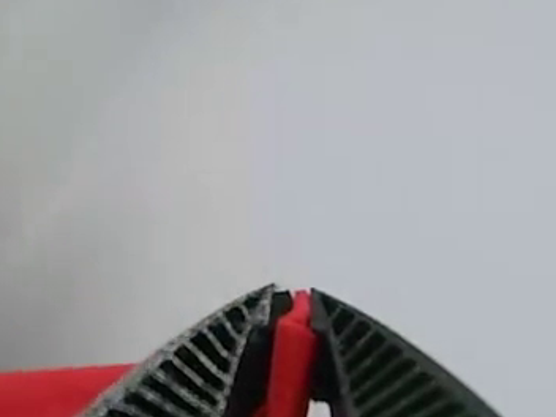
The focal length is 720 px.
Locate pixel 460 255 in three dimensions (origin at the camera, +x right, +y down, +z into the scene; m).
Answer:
(0.168, 0.043, 0.651)

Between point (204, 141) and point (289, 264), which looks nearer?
point (289, 264)

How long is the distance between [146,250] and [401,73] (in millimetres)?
412

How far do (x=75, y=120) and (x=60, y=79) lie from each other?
93 millimetres

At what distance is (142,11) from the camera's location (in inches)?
45.62

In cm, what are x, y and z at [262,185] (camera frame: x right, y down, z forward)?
(-1.8, -2.7, 85.8)

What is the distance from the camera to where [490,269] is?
0.625m

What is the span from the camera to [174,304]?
0.888 m

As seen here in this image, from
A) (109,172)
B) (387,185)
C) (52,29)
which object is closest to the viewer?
(387,185)

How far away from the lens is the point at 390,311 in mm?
682

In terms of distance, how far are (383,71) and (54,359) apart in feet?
1.941

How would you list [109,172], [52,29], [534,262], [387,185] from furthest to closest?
1. [52,29]
2. [109,172]
3. [387,185]
4. [534,262]

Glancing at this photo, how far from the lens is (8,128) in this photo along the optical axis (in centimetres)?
126.6

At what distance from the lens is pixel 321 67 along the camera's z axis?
0.863 meters

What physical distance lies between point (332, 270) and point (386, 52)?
256 mm

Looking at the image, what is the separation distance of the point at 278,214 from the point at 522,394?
1.144 ft

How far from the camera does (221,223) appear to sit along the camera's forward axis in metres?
0.881

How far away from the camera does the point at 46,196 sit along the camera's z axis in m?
1.166

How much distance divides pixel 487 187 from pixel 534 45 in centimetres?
15.0

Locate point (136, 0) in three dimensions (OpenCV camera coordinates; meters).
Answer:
(-0.227, -0.336, 1.172)

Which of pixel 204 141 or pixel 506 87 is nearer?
pixel 506 87

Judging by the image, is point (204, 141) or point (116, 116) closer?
point (204, 141)

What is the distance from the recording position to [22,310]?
1.108 m
